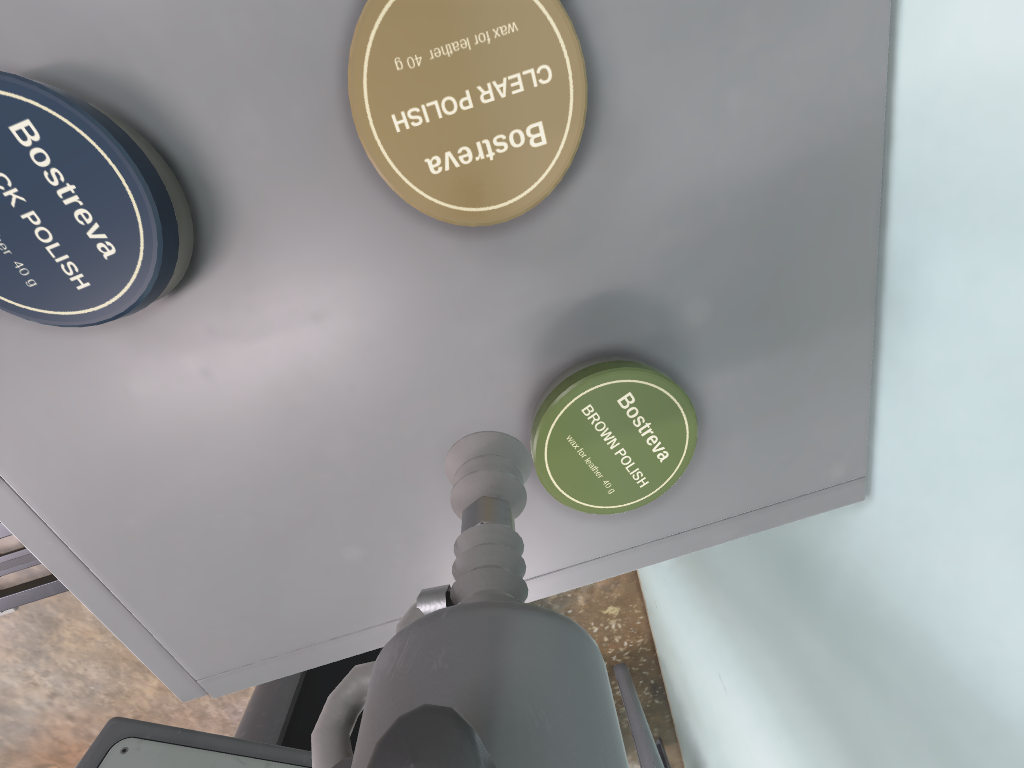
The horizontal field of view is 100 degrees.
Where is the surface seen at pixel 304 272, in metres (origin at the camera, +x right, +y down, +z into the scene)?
(-0.082, -0.044, 0.168)

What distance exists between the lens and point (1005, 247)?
0.477 feet

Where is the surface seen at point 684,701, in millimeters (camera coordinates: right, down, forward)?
(491, 903, 1212)

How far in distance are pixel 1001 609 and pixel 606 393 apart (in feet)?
0.659

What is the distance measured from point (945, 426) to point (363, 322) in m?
0.256

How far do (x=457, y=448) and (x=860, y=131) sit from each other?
200mm

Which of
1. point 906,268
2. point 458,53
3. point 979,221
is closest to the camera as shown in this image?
point 458,53

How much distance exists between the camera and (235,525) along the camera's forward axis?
0.686ft

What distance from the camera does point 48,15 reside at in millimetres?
132

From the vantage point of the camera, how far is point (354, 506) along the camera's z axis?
0.212 metres

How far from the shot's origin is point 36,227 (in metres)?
0.134

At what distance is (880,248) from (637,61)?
0.451 ft

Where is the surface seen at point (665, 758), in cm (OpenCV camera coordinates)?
(59.1, 144.1, 163.9)

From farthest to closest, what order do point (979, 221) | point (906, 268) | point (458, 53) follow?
point (906, 268)
point (979, 221)
point (458, 53)

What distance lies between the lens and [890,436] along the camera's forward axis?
0.218 meters

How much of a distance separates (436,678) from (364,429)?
0.153m

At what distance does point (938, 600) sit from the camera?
220mm

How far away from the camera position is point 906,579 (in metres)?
0.237

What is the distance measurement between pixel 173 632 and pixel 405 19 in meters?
0.304

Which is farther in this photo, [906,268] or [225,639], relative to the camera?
[225,639]

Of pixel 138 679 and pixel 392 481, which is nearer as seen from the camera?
pixel 392 481

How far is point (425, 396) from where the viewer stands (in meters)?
0.193

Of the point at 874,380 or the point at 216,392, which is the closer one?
the point at 216,392
